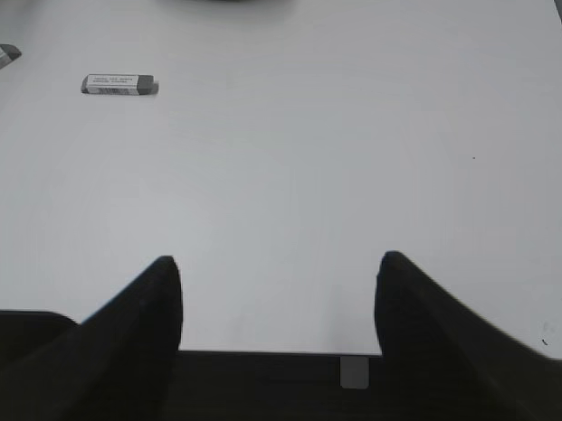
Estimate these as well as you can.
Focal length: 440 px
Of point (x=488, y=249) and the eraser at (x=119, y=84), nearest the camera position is point (x=488, y=249).
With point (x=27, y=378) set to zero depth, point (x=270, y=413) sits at 226 millimeters.
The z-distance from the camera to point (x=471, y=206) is 347 millimeters.
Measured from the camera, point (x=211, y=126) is 379 millimeters away.
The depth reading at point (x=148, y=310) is 94 millimeters.
